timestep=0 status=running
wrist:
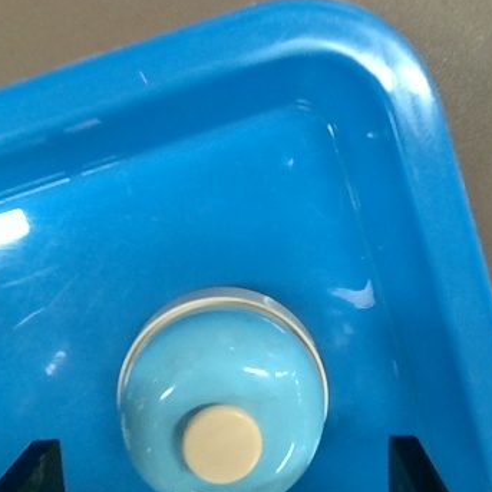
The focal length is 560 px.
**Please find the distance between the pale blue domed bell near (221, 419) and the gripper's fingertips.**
1.2 inches.

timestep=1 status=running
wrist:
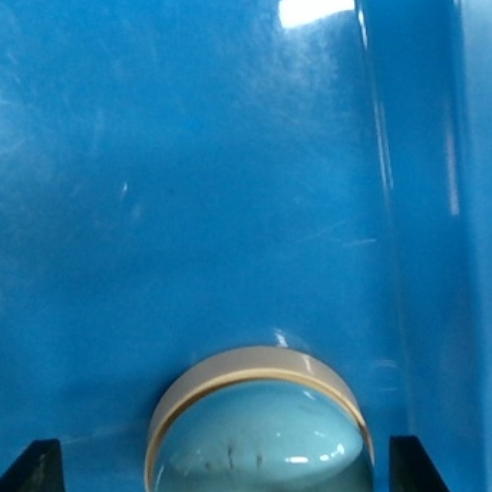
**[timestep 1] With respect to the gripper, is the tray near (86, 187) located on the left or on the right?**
Left.

